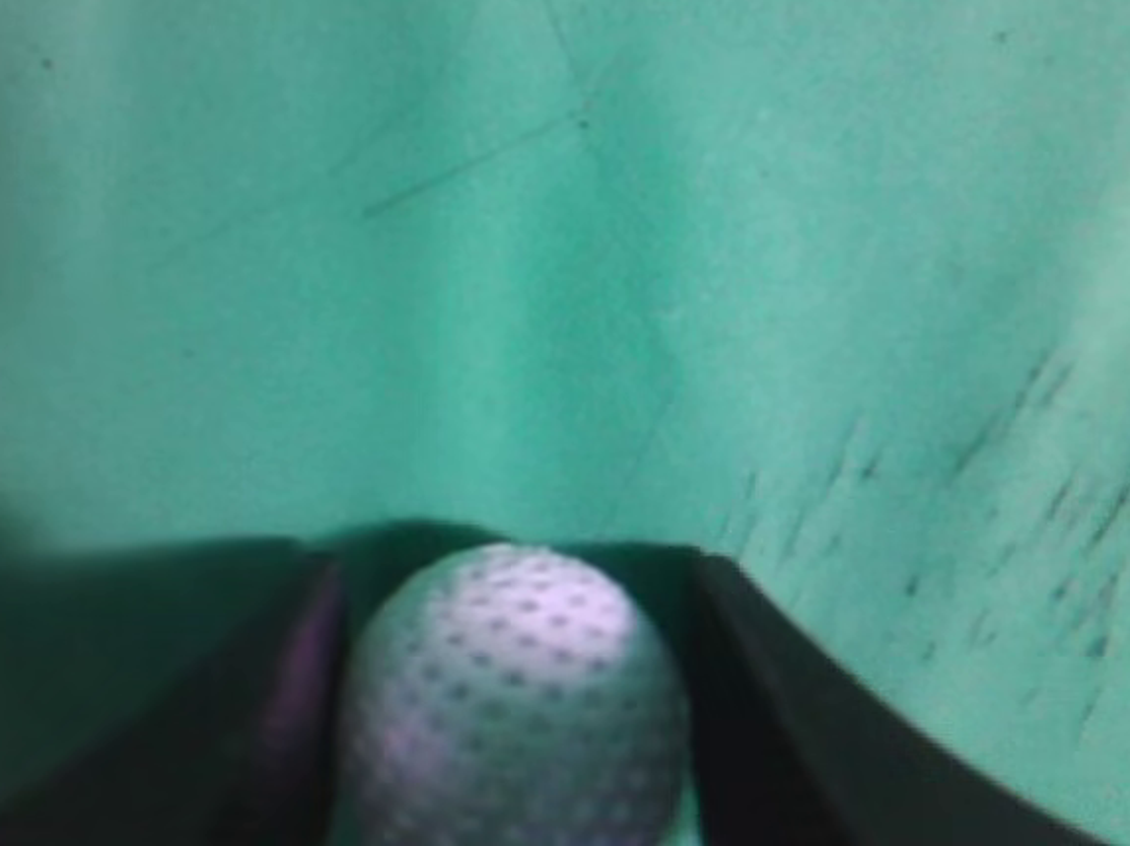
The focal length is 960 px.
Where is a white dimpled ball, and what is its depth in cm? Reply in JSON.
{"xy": [513, 712], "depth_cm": 9.9}
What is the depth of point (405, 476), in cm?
12.9
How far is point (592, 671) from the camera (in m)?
0.10
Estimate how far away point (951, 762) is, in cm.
7.4
